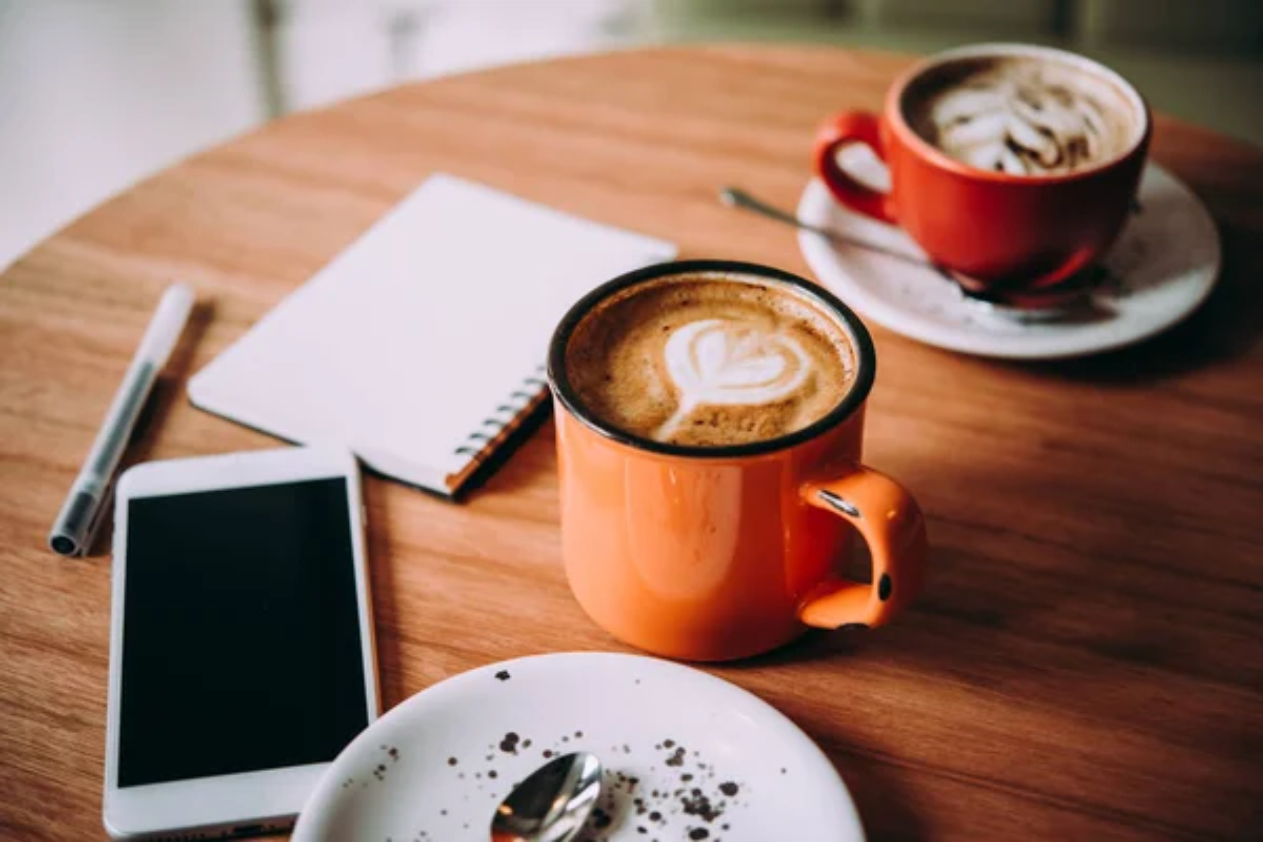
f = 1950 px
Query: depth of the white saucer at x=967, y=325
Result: approx. 63.3 cm
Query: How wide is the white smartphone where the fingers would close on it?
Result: approx. 7.3 cm
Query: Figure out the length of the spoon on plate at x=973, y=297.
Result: approx. 12.3 cm
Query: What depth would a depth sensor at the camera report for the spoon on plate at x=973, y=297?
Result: approx. 64.3 cm
